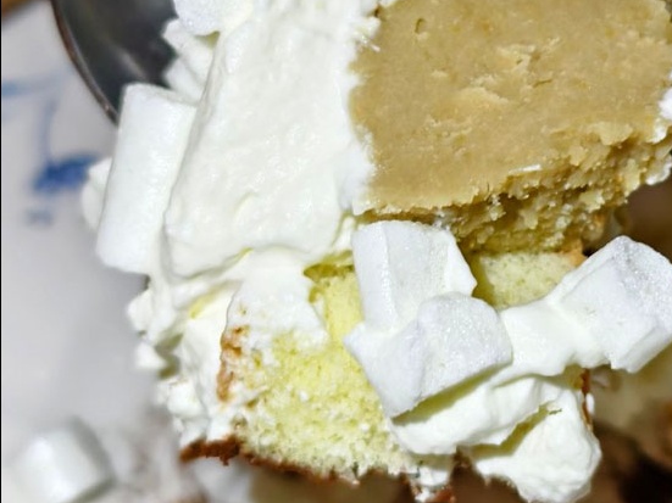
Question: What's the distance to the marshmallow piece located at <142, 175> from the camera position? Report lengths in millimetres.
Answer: 133

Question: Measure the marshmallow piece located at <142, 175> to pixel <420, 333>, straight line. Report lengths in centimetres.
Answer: 2.5

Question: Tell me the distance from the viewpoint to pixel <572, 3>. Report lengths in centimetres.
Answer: 13.3

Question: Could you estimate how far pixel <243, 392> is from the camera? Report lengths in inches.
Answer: 5.1

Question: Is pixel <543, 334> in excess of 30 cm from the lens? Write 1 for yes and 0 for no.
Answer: 0

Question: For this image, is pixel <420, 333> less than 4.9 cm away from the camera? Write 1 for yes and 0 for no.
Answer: 0

